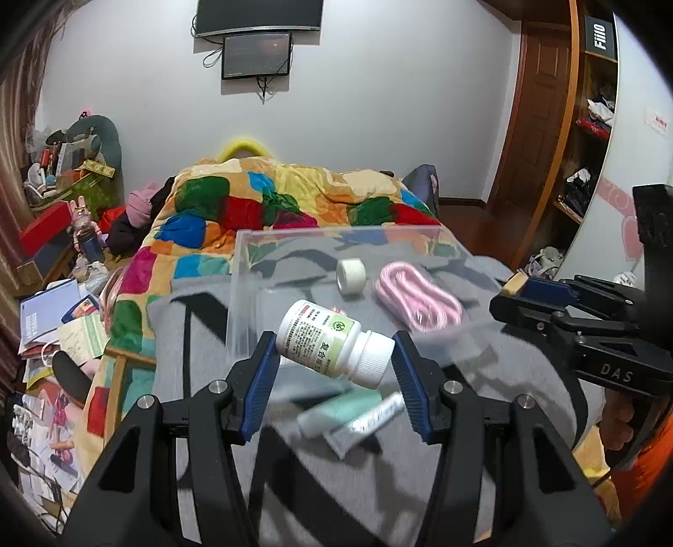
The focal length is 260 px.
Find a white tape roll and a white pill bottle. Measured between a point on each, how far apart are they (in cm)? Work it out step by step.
White tape roll: pixel (351, 276), depth ≈ 28.2 cm
White pill bottle: pixel (316, 337), depth ≈ 10.5 cm
Offset in the image plane ≈ 3.4 cm
Depth offset = 28.2 - 10.5 = 17.7 cm
Total distance = sqrt(offset in the image plane^2 + depth offset^2) = sqrt(3.4^2 + 17.7^2) = 18.0 cm
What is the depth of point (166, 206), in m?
0.59
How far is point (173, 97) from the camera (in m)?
1.05
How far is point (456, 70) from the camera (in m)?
1.35
